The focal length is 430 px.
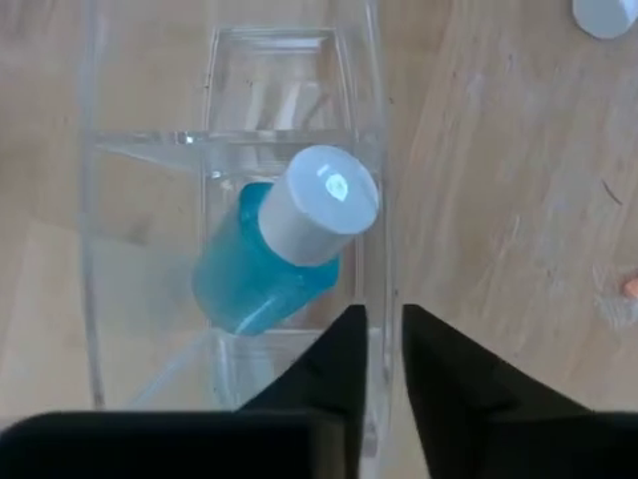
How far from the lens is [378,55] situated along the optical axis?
0.17m

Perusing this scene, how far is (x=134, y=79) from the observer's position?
0.17m

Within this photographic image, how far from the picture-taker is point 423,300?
17.6 cm

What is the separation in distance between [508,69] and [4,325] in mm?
230

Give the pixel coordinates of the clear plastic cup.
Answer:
(231,266)

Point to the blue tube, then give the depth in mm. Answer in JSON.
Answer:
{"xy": [267, 264], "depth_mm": 102}

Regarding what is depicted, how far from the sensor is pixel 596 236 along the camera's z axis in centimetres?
17.0

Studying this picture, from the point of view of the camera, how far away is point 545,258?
172 mm

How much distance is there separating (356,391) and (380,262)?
10.9cm

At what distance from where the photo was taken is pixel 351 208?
88 millimetres

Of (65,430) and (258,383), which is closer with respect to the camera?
(65,430)

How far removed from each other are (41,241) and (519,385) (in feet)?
0.61

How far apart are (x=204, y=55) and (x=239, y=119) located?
0.03 m

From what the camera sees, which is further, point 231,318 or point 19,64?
point 19,64

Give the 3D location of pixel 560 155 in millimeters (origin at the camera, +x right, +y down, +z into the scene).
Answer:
(97, -34, 168)

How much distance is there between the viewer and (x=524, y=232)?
0.17 metres

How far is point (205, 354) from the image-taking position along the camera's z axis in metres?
0.18

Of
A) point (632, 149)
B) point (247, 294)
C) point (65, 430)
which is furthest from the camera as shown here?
point (632, 149)

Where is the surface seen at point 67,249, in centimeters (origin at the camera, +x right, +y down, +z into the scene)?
(-10.2, 0.4, 18.0)
